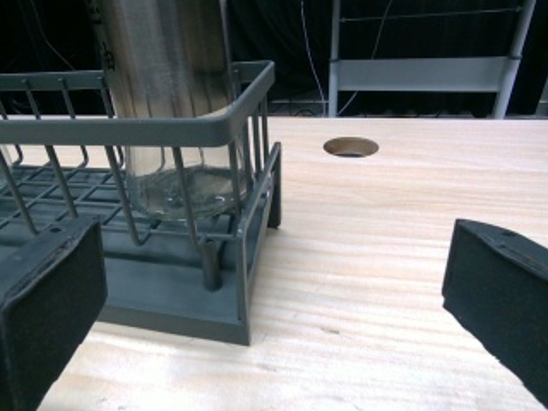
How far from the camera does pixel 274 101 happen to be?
7.387 ft

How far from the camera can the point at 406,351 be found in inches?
6.44

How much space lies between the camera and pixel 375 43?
1.90 m

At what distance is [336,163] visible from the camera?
326 millimetres

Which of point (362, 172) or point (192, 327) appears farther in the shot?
point (362, 172)

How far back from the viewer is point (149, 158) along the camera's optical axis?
147 mm

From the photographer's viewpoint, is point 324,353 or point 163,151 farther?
point 324,353

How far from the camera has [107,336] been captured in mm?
171

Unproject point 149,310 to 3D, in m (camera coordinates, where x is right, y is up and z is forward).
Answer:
(-0.058, -0.049, 0.168)

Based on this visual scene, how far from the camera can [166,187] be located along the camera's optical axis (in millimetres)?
151

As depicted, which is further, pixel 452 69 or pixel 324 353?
pixel 452 69

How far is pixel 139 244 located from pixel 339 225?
0.14 metres

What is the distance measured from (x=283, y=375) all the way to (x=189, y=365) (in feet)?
0.13

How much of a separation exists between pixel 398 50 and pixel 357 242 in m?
1.94

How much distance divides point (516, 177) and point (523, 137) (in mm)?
86

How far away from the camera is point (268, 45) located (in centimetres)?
209.2

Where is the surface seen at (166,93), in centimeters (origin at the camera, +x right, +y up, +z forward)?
(-4.2, 4.3, 14.1)

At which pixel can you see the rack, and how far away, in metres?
[136, 136], 0.122 metres
